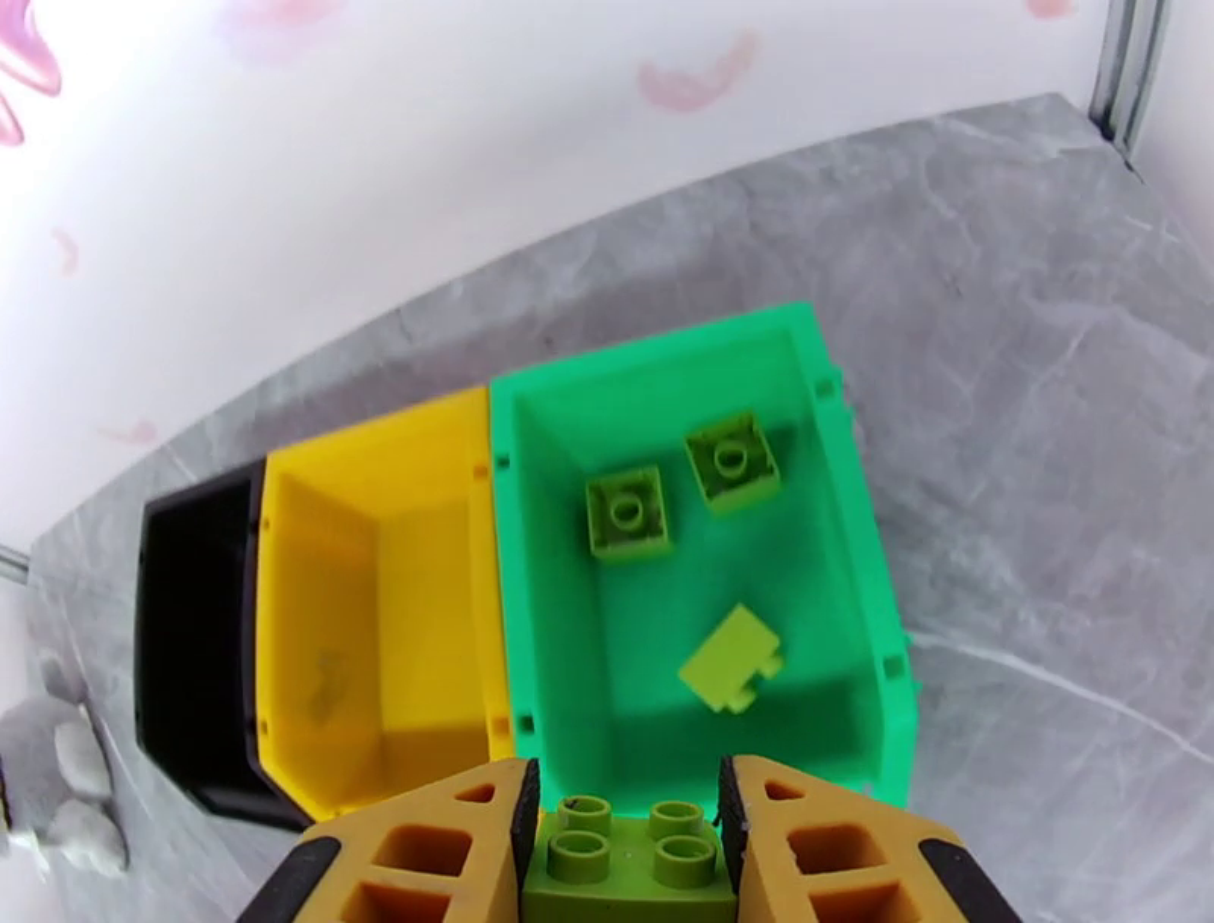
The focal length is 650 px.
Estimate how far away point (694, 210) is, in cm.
33.5
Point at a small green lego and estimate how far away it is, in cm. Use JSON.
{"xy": [744, 648], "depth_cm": 20.3}
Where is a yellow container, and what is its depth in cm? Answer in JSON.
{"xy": [381, 655], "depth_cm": 29.4}
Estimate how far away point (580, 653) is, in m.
0.23
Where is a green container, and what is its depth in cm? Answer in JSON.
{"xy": [600, 632], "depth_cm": 26.3}
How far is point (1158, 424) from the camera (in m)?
0.22
